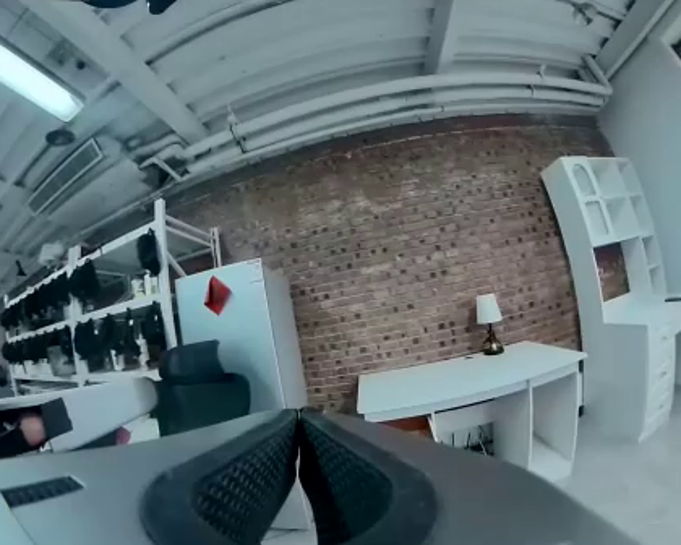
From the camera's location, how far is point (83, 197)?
1.424 metres

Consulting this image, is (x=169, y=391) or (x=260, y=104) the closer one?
(x=169, y=391)

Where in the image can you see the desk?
[480, 380]

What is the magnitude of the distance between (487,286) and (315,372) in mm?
1347

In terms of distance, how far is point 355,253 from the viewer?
171.3 cm

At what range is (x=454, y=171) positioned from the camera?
5.774 feet

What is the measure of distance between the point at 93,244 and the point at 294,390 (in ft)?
9.060

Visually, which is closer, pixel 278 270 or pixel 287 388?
pixel 287 388

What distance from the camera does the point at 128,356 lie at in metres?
1.041

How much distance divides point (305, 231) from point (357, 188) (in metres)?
0.498

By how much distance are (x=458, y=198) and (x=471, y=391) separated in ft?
4.330

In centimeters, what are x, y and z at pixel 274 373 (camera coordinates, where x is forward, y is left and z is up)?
(103.7, 29.3, -46.7)

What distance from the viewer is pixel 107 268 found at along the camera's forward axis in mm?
1387

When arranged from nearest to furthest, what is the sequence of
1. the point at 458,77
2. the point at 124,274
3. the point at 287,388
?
the point at 287,388
the point at 458,77
the point at 124,274

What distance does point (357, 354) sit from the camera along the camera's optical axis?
161.8cm

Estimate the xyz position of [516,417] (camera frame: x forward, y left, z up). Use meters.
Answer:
(1.181, -1.068, -0.833)

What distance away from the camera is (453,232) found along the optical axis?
5.569 feet

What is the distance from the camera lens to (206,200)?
1849 millimetres
